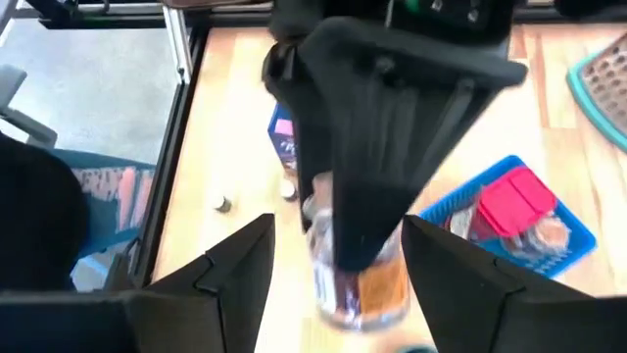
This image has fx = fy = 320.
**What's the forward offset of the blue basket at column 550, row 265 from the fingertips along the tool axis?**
6.3 in more.

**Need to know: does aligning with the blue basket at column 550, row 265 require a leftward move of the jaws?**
Nope

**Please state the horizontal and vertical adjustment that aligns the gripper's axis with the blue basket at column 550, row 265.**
You'd move 8.6 in right and 5.2 in down.

